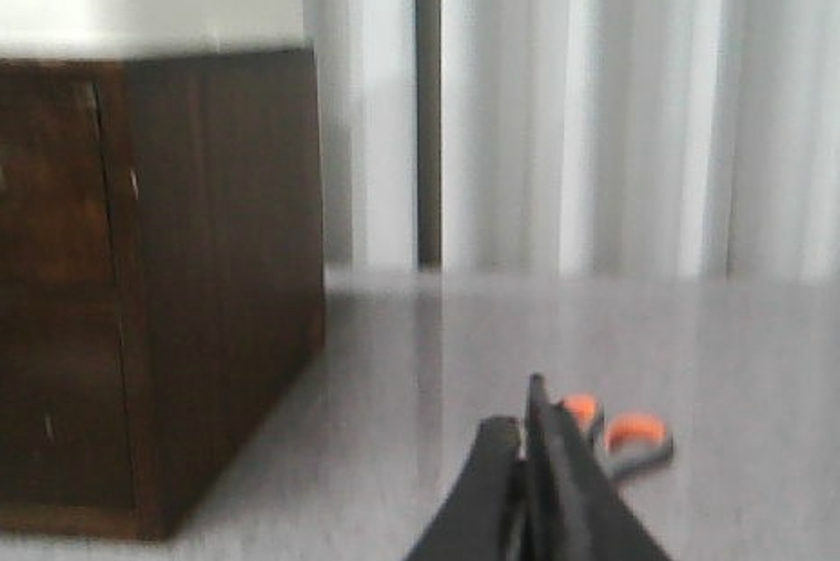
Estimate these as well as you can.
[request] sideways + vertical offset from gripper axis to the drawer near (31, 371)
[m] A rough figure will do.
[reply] 0.21 to the left, 0.12 down
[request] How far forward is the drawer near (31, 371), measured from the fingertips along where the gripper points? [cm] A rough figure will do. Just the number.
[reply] 24
